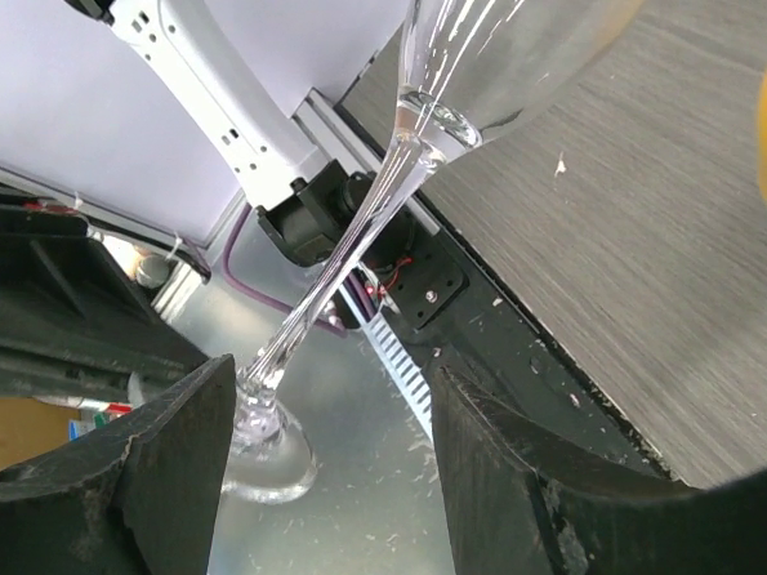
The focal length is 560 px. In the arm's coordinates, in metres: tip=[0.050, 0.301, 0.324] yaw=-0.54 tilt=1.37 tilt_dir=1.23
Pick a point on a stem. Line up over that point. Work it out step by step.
Stem: at (414, 160)
Spot straight below the gripper: (678, 477)
Gap right in the picture ≈ 0.029 m (measured parallel to the ground, though from here the point appears left of the landing spot)
Gap up in the picture ≈ 0.058 m
Picture right, in the arm's axes = (cos(yaw), sin(yaw)) = (cos(-0.54), sin(-0.54)) = (0.858, -0.514)
Picture up, in the arm's axes = (-sin(yaw), cos(yaw)) = (0.514, 0.858)
Move = gap right × picture right + gap up × picture up = 0.029 × (0.858, -0.514) + 0.058 × (0.514, 0.858) = (0.055, 0.035) m
Target = tip + move = (0.050, 0.301) + (0.055, 0.035) = (0.105, 0.336) m
Distance to move = √(0.055² + 0.035²) = 0.065 m
Lined up before the move (within 0.02 m)? 0.065 ≥ 0.02, so no
